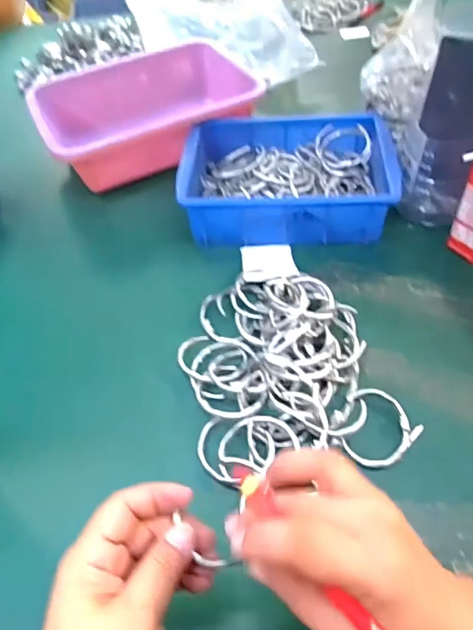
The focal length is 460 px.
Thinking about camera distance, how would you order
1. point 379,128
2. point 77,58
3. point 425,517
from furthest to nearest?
point 77,58
point 379,128
point 425,517

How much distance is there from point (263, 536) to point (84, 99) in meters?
0.697

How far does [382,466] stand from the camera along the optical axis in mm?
370

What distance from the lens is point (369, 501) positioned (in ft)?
0.751

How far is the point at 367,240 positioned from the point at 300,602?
396 millimetres

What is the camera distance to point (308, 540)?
8.10 inches

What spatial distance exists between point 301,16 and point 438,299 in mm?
727

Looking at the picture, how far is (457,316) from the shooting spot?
1.507 ft

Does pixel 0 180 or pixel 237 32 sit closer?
pixel 0 180

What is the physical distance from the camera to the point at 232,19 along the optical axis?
86.7 cm

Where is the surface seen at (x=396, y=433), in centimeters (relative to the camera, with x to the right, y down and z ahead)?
(13.4, 9.9, 38.3)

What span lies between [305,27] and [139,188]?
54.4cm

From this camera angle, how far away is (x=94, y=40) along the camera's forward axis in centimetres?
82.0

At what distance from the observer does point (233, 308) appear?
474mm

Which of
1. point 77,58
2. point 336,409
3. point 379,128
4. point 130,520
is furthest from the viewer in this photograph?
point 77,58

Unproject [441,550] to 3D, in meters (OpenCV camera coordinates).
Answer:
(0.149, 0.171, 0.332)

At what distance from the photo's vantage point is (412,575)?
0.669 feet

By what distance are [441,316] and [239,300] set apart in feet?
0.672

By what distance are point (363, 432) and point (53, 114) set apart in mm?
629

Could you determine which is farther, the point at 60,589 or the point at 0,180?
the point at 0,180

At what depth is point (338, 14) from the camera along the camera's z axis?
915 mm

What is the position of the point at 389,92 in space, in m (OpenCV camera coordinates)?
(0.189, -0.276, 0.567)

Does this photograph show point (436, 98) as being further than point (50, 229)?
No
